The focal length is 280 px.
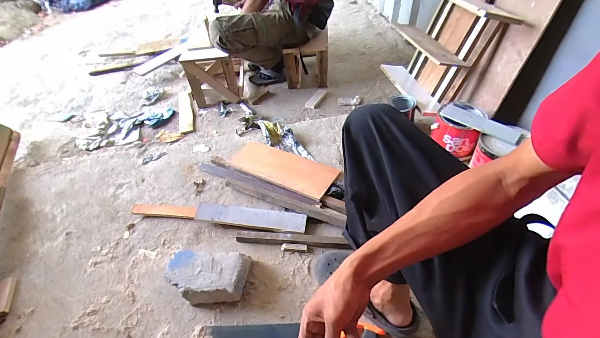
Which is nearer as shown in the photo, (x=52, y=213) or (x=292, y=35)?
(x=52, y=213)

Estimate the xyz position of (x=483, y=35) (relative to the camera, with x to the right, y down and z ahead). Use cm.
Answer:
(62.2, -45.1, 93.8)

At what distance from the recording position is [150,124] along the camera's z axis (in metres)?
1.369

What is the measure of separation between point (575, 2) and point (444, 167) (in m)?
0.755

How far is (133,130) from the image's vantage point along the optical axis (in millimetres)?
1342

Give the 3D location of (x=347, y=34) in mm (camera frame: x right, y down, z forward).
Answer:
(364, -1025, 2113)

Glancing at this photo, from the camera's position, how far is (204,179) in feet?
3.445

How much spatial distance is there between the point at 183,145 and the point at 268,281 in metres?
0.734

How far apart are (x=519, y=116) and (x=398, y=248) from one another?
92.1 centimetres

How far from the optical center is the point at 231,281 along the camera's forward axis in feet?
2.348

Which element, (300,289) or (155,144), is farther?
(155,144)

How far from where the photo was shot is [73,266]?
2.810 feet

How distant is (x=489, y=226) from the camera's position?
369 mm

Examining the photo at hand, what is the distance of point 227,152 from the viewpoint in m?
1.118

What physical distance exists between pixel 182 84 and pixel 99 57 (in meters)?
0.777

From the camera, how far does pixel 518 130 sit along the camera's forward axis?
2.858 feet

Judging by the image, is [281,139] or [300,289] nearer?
[300,289]

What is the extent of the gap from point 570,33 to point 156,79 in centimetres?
189.9

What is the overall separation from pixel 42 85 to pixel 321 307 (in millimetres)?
2226

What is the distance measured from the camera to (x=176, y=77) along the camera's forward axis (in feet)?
5.487

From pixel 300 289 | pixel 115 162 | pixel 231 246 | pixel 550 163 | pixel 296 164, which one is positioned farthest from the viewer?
pixel 115 162

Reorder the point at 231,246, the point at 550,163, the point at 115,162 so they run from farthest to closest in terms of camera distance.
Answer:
1. the point at 115,162
2. the point at 231,246
3. the point at 550,163

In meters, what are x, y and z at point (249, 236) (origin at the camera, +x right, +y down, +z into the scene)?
(-0.153, 0.206, 0.843)
